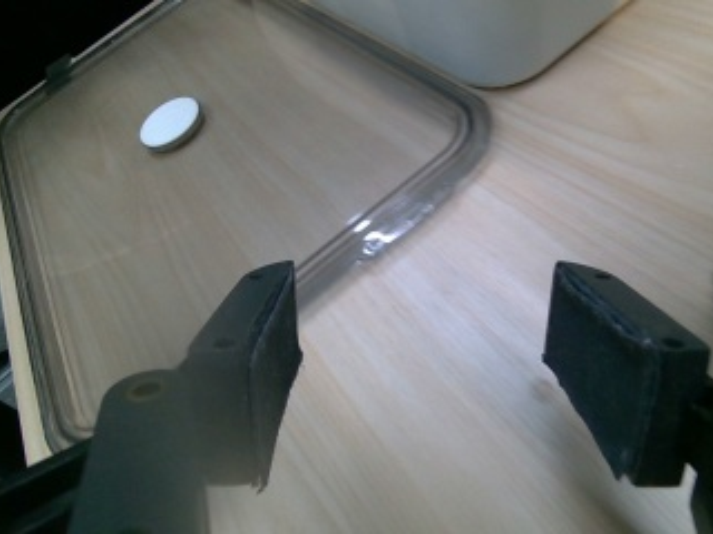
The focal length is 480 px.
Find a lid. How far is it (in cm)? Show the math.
Position in the image: (330, 139)
Edge pixels: (19, 283), (393, 54)
Size in pixels = sqrt((393 - 19)^2 + (283 - 54)^2) = 439 px
True size: about 20.6 cm
Depth = focal length * true size / size in pixels = 480 * 20.6 / 439 = 22.5 cm
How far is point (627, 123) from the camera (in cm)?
16.6
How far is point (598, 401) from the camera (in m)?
0.081
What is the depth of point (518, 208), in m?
0.162
